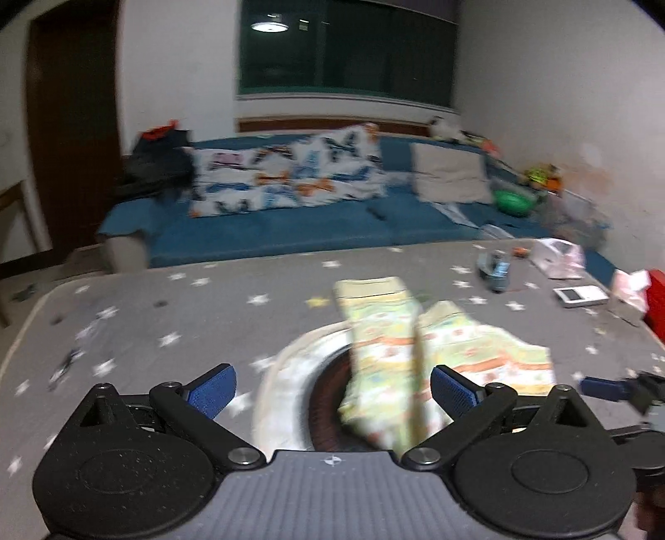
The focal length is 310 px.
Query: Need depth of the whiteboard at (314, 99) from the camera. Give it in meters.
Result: No whiteboard in this image.
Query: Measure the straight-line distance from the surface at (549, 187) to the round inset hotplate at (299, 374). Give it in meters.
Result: 2.15 m.
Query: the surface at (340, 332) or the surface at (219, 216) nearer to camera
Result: The surface at (340, 332).
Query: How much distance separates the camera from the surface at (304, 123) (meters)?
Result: 1.97 m.
